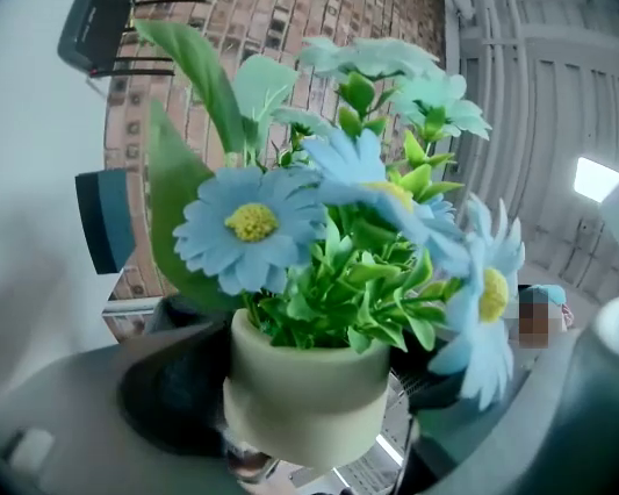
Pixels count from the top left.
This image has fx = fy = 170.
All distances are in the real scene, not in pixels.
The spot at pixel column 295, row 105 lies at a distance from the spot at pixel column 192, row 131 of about 32.8 cm.
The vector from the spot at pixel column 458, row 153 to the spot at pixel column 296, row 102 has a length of 167.9 cm.
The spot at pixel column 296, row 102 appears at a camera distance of 46.5 cm.
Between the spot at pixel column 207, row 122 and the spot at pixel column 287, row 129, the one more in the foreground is the spot at pixel column 207, row 122.
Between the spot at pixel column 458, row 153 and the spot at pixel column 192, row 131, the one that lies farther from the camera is the spot at pixel column 458, row 153.
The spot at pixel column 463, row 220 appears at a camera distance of 100.0 cm.
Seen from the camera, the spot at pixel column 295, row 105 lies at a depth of 46.7 cm.
